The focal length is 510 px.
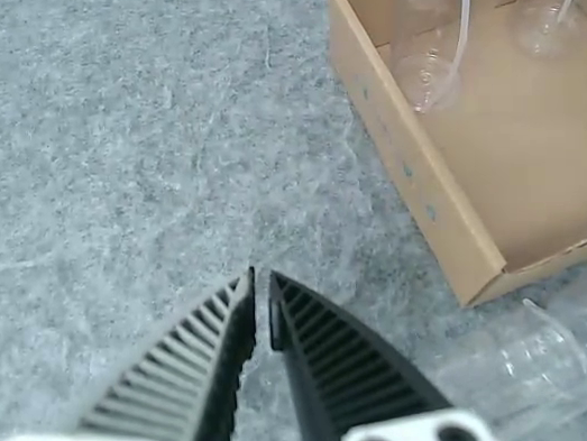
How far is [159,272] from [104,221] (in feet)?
0.139

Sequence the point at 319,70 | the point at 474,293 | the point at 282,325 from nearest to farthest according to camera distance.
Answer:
the point at 282,325 < the point at 474,293 < the point at 319,70

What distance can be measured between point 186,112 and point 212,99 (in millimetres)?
17

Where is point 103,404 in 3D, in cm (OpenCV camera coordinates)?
(-3.1, 3.0, 8.7)

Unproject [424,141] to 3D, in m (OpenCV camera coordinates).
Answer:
(0.054, -0.032, 0.207)

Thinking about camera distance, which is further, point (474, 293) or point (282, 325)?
point (474, 293)

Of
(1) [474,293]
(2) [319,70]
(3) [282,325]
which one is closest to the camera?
(3) [282,325]

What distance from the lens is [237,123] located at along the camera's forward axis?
0.290 metres

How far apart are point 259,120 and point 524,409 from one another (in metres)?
0.193

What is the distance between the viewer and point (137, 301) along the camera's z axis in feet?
0.846

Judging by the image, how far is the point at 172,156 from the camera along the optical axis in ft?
0.936

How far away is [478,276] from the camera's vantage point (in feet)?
0.660

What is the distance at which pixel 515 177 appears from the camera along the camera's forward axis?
0.266 metres

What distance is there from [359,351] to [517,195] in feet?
0.648

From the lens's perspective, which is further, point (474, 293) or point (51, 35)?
point (51, 35)

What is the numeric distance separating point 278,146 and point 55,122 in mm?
130

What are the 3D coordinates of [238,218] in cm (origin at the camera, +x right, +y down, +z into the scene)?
(-2.9, -0.1, 27.0)

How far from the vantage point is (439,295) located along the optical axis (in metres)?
0.250

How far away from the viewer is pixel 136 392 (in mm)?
89

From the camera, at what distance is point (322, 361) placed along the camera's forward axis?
9.8 cm

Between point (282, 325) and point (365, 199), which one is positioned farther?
point (365, 199)

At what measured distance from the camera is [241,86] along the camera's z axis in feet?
0.981

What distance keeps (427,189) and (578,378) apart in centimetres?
10.0
